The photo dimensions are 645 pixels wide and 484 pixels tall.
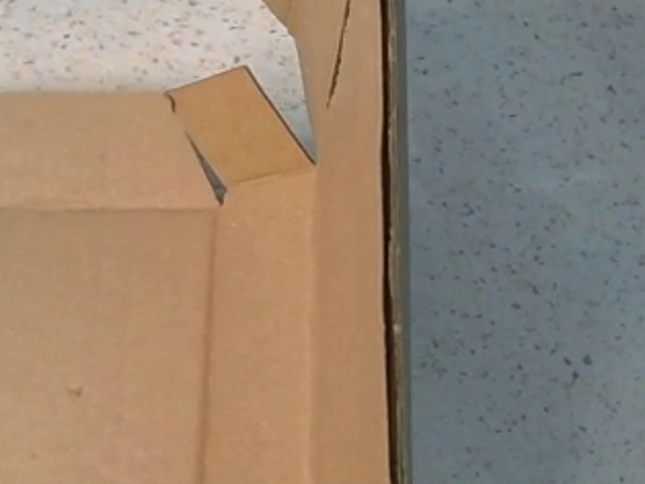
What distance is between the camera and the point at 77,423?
0.31 metres

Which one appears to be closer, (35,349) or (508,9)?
(35,349)

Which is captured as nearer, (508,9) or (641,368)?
(641,368)

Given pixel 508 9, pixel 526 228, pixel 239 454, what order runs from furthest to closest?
pixel 508 9
pixel 526 228
pixel 239 454

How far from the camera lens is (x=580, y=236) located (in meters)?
0.35

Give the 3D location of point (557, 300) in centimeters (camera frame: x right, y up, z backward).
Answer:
(10.3, -2.6, -34.5)

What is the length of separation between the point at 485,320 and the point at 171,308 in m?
0.13

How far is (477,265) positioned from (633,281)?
0.234 feet

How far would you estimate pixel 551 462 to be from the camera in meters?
0.32

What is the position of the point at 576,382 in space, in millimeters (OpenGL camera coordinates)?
(108, -60, -333)

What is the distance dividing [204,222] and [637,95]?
0.701ft

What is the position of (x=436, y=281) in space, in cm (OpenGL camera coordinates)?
(5.0, -1.7, -34.5)

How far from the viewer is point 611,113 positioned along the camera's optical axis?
375 millimetres

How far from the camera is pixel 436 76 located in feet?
1.24

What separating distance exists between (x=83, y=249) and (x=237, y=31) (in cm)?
12.3

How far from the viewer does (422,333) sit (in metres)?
0.34

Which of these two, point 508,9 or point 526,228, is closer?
point 526,228

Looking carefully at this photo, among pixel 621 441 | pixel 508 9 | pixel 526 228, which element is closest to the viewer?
pixel 621 441

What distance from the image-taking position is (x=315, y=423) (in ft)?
0.99

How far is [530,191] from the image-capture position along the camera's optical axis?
361mm

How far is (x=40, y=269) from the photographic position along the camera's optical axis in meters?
0.34

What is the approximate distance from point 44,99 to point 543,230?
22.6 centimetres

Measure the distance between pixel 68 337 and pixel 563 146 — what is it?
0.23 metres
